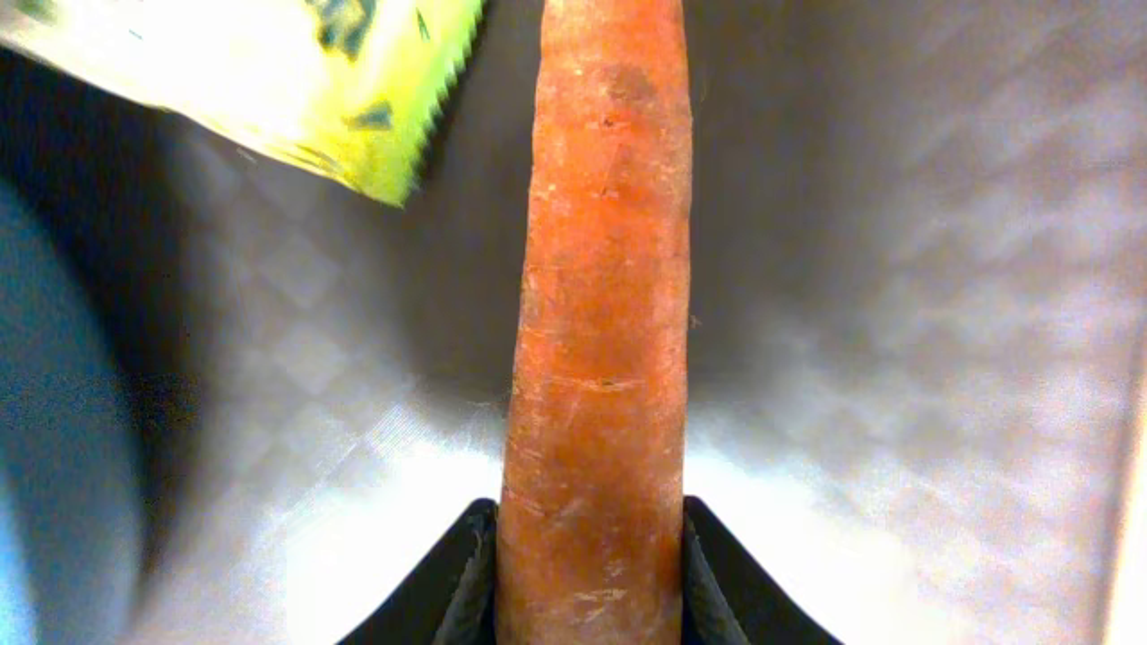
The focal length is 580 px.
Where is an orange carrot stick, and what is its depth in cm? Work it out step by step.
Pixel: (601, 269)
Edge pixels: (520, 320), (687, 324)
Size in pixels = sqrt((687 - 520)^2 + (324 - 320)^2) = 167 px
True size: about 2.4 cm
Distance from the camera = focal length * true size / size in pixels = 580 * 2.4 / 167 = 8.3 cm
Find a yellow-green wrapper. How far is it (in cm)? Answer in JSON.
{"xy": [307, 72], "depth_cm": 9.8}
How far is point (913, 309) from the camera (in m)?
0.110
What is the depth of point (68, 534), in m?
0.090
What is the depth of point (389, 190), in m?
0.107
